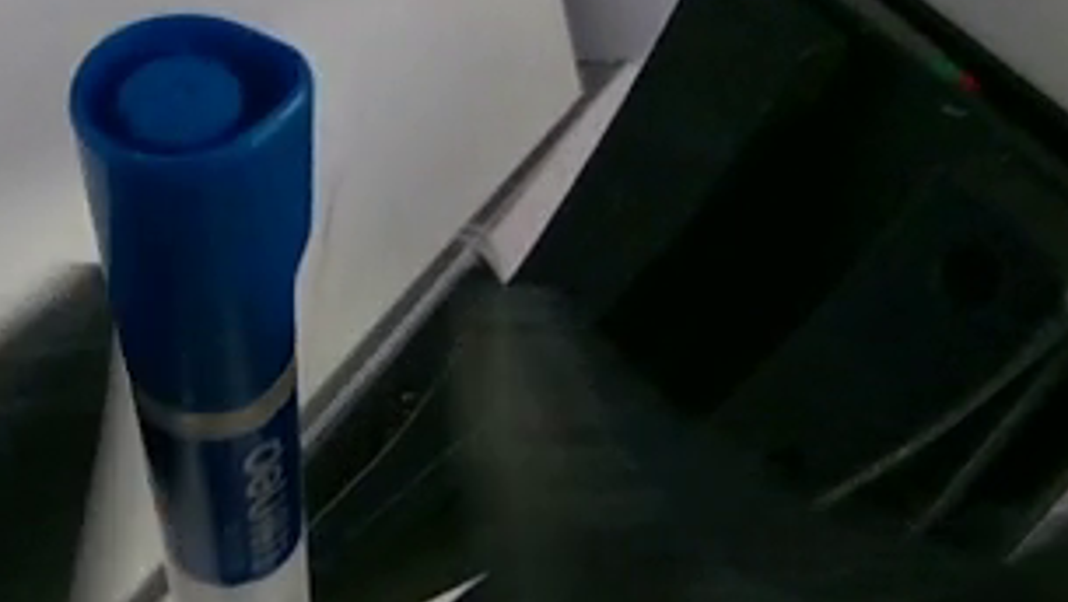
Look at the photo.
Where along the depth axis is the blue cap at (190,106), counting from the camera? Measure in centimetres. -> Approx. 10.9 centimetres
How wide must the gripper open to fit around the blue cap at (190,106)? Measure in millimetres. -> Approx. 18 millimetres
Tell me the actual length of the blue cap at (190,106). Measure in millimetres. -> Approx. 34 millimetres
